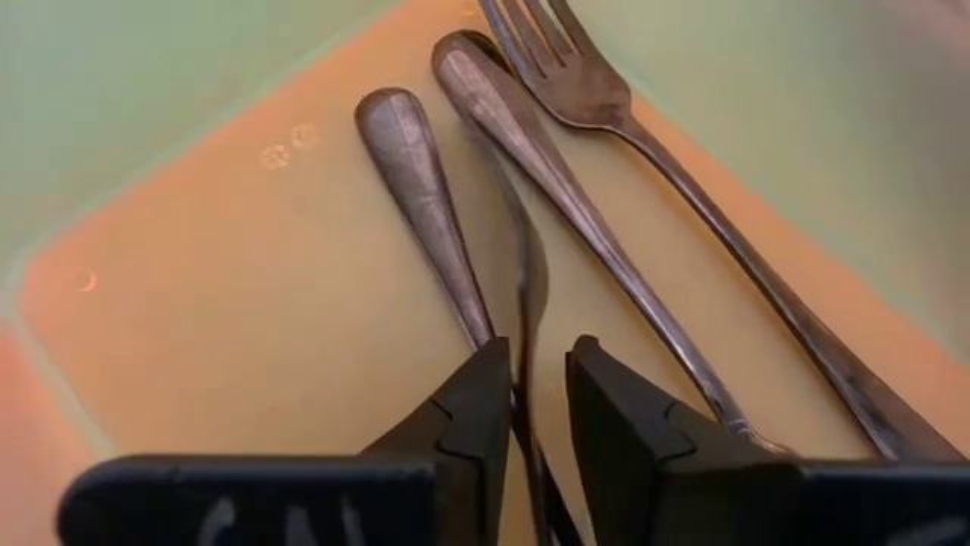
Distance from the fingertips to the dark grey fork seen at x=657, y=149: 6.8 centimeters.
